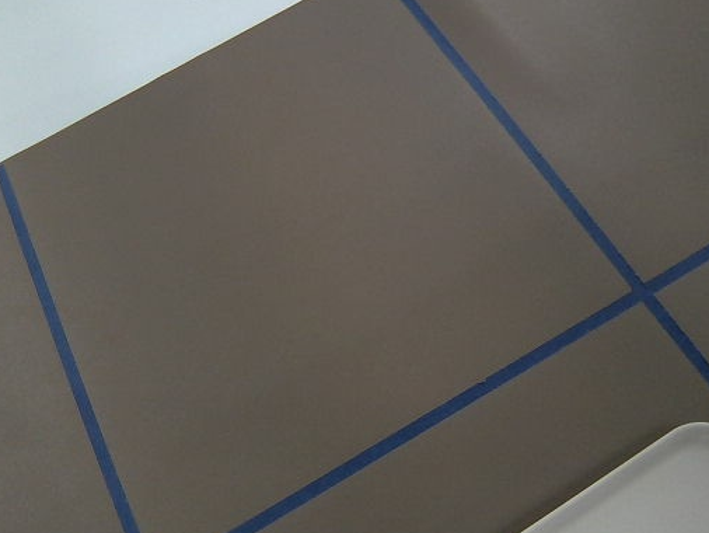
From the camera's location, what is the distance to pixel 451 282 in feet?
1.611

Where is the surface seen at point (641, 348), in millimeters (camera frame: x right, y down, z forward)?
(201, 57, 446)

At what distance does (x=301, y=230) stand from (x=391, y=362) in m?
0.134

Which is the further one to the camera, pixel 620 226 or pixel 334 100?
pixel 334 100

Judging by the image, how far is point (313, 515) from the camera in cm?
44.4

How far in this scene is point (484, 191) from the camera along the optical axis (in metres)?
0.516

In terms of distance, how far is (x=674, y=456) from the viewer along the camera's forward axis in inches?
16.26

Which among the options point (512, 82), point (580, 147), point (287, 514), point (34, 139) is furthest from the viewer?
point (34, 139)

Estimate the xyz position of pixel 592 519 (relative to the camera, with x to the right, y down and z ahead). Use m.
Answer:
(0.153, 0.163, 0.409)

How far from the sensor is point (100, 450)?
0.490 m

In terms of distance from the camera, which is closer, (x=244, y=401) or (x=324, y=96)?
(x=244, y=401)

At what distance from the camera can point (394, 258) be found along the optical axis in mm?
507

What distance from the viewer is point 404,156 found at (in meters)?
0.542

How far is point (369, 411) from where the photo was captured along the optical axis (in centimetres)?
46.5

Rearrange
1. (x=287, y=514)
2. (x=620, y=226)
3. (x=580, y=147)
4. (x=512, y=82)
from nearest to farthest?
(x=287, y=514), (x=620, y=226), (x=580, y=147), (x=512, y=82)

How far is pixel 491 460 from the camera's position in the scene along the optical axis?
43.6 centimetres

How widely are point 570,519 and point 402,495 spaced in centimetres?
11.1

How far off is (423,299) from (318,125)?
0.610ft

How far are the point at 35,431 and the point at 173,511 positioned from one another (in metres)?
0.132

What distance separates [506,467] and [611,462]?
0.069m

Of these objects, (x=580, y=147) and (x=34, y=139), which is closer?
(x=580, y=147)

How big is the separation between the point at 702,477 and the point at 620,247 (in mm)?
169

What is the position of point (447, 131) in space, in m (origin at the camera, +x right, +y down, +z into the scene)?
(0.078, -0.113, 0.543)
